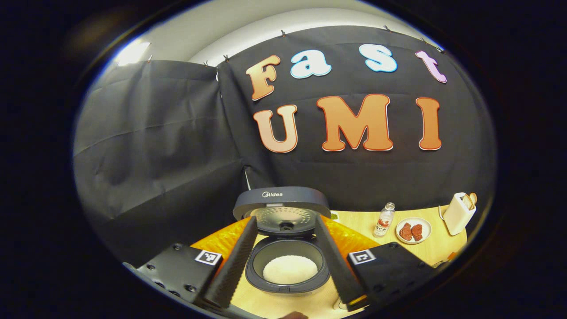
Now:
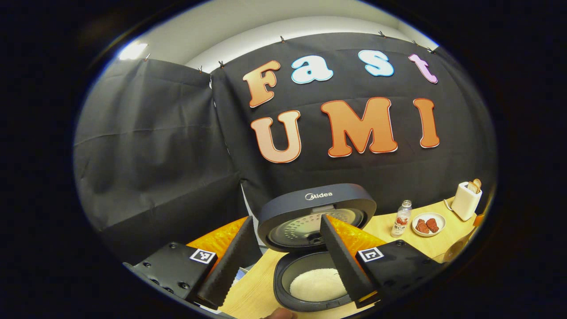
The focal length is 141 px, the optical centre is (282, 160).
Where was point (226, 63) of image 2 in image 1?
[230, 57]
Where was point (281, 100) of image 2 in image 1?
[280, 94]
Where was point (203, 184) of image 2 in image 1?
[209, 171]
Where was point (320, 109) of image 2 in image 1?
[316, 104]
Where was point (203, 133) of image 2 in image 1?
[210, 124]
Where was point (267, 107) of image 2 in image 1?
[267, 100]
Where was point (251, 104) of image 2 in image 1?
[254, 97]
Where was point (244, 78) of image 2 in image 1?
[247, 72]
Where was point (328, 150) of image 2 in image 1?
[322, 144]
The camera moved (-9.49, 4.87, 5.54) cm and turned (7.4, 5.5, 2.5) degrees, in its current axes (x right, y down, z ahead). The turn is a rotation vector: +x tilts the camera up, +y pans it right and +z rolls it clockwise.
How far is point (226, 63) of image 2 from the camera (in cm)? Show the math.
Same point in image 1: (230, 57)
Lens distortion: too large to triangulate
Depth ≈ 86.4 cm
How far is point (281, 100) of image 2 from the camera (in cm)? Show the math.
Same point in image 1: (280, 94)
Lens distortion: too large to triangulate
Depth ≈ 75.4 cm
